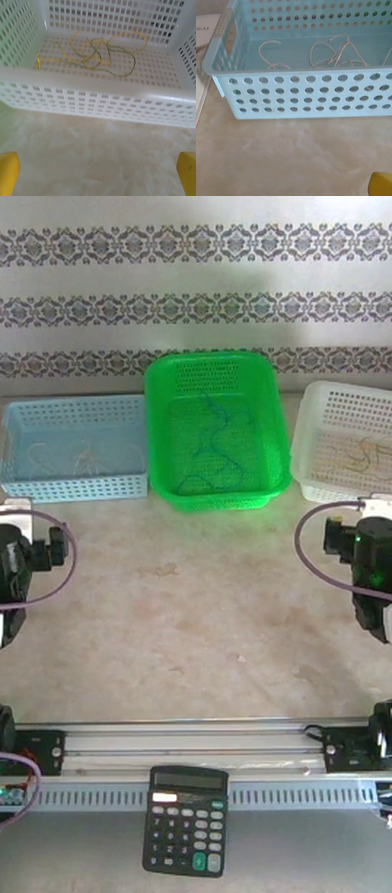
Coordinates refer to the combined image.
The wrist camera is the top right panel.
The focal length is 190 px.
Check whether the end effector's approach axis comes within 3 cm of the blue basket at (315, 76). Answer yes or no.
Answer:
No.
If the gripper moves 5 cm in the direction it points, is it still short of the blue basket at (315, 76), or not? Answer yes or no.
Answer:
Yes.
